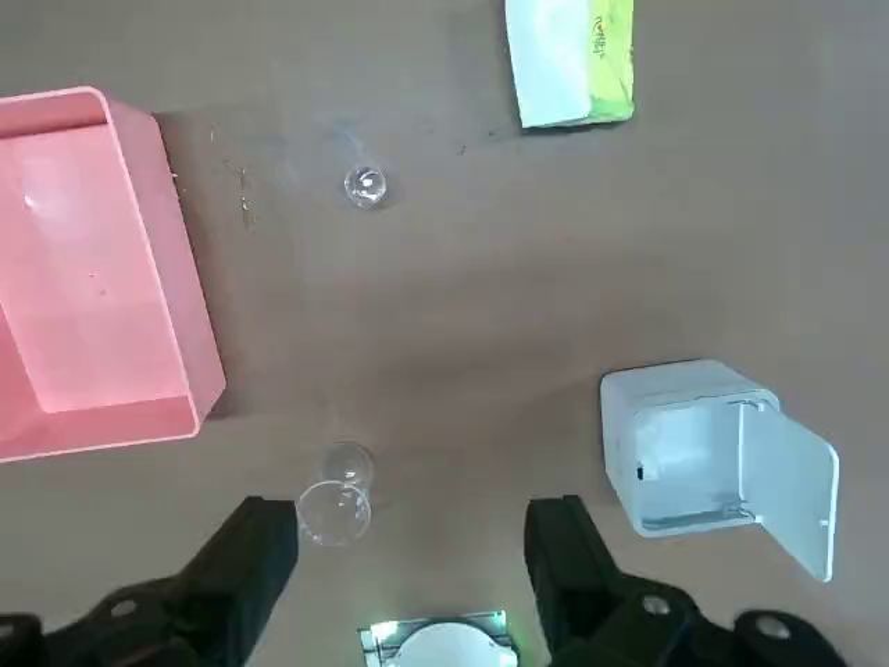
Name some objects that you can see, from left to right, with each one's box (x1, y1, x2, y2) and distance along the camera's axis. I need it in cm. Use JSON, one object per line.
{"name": "pink plastic bin", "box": [0, 88, 225, 461], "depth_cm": 59.7}
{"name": "clear glass ball", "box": [321, 439, 374, 496], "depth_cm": 65.0}
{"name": "clear glass ball", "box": [344, 165, 388, 208], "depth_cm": 56.1}
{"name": "green and white packet", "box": [506, 0, 635, 128], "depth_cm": 47.1}
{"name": "white plastic box", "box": [600, 360, 839, 581], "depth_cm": 64.2}

